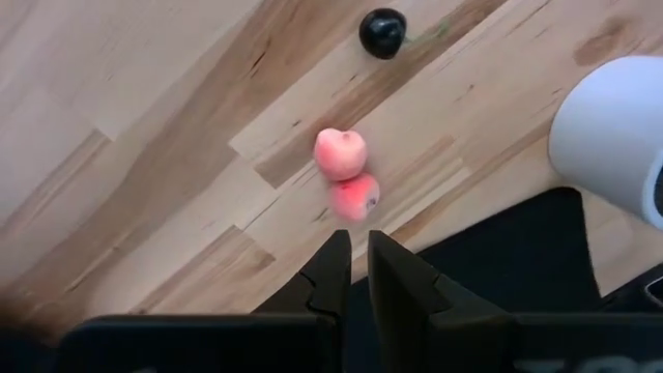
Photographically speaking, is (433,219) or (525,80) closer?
(525,80)

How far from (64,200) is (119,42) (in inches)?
4.10

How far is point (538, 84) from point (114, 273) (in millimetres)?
317

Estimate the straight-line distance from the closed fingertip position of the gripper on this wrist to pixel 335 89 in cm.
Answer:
12.1

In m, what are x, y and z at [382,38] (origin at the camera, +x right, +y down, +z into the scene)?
(0.026, -0.079, 0.176)

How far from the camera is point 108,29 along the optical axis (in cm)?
16.7

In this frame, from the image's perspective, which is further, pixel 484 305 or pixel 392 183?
pixel 392 183

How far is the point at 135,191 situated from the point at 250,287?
0.355ft

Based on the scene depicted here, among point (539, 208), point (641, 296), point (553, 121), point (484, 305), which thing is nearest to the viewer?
point (484, 305)

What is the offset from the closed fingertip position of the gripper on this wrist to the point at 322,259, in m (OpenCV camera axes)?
(-0.013, -0.002, -0.028)

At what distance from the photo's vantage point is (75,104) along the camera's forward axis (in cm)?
18.1

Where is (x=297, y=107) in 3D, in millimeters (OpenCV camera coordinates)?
(-21, -49, 202)

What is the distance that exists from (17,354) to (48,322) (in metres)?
0.02

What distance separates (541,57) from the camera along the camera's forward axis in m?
0.21

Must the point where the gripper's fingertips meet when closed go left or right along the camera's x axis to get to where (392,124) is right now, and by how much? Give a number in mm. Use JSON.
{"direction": "right", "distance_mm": 28}

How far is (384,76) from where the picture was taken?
0.662 ft

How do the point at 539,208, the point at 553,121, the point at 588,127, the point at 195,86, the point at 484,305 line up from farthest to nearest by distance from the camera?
the point at 539,208
the point at 553,121
the point at 588,127
the point at 195,86
the point at 484,305

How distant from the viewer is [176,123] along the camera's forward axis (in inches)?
7.65

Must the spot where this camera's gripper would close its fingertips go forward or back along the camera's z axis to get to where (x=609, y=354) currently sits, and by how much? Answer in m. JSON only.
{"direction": "back", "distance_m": 0.073}

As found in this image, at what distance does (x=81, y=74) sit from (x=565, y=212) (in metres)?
0.34

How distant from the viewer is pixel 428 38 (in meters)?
0.20

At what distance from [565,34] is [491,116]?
0.209 ft

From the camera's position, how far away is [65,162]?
194 millimetres

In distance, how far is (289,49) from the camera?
0.19m

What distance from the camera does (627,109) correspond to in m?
0.19

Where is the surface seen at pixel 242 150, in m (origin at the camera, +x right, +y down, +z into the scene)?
(-0.056, -0.024, 0.209)
